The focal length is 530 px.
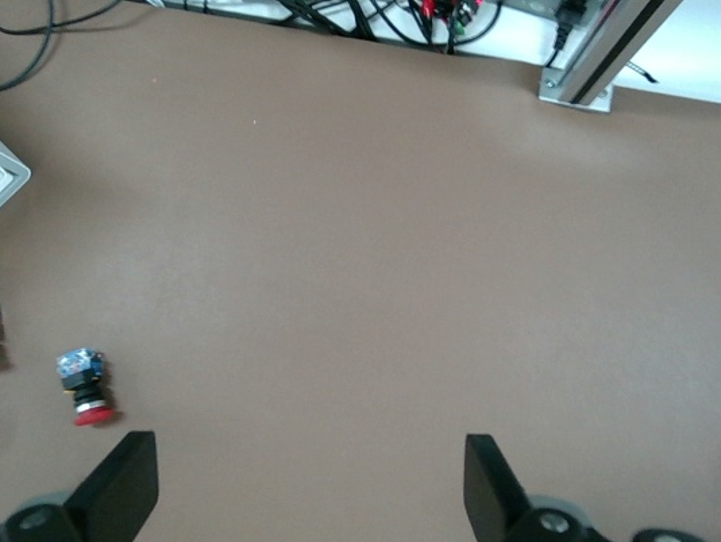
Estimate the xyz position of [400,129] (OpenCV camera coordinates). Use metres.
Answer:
(0.046, -0.165, 0.609)

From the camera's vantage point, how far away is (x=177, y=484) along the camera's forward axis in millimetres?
550

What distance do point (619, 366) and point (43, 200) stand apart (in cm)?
67.7

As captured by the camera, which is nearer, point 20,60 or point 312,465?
point 312,465

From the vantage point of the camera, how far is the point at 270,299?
581mm

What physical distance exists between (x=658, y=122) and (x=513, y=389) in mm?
349

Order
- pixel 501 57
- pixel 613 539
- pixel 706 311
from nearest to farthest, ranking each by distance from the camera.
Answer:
pixel 613 539 < pixel 706 311 < pixel 501 57

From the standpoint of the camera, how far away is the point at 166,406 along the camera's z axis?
0.563m

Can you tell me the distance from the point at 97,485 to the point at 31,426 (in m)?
0.552

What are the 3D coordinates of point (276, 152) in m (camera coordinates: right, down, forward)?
(-0.099, -0.139, 0.608)

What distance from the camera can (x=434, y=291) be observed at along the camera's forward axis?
0.580 m

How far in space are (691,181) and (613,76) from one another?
166 millimetres

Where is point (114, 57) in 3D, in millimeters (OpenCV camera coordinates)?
(-305, -264, 631)

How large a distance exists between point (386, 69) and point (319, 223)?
0.204m

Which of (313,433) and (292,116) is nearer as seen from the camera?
(313,433)

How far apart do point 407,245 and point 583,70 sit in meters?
0.252

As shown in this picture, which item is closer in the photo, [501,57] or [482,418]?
[482,418]

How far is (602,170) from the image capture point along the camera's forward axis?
597mm

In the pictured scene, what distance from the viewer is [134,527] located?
0.133 meters

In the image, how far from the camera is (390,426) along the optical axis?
558 mm

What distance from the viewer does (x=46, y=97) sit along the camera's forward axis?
623 mm

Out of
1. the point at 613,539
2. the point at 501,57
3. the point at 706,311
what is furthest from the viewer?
the point at 501,57

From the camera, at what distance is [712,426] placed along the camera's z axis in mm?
554
